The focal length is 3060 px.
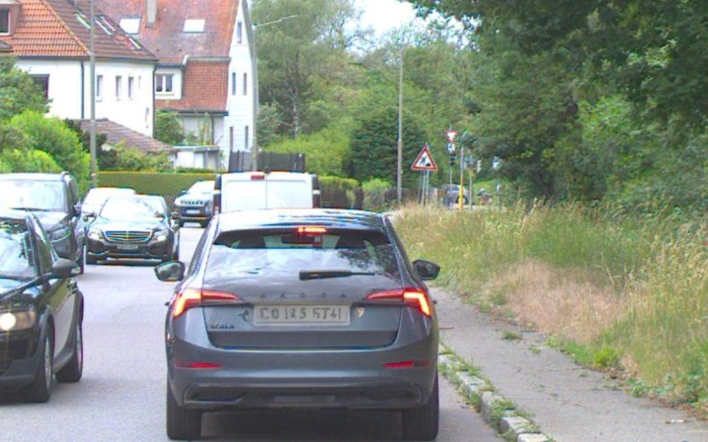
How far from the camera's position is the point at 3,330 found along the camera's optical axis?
860 inches

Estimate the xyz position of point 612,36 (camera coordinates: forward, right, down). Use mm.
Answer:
(36365, 3063, -2172)

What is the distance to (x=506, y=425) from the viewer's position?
2126 centimetres

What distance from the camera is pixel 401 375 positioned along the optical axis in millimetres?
18068

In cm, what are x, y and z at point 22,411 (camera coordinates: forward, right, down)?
(2191, -238, 136)

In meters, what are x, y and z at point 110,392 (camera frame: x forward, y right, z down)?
(24.44, -1.95, 1.37)

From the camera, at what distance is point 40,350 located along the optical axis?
21.9 metres

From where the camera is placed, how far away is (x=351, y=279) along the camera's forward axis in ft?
59.6

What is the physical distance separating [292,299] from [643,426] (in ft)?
9.19

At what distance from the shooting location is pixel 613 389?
23.4 m

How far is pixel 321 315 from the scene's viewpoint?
1803 cm

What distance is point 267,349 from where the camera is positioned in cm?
1813

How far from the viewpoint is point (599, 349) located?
28075 millimetres
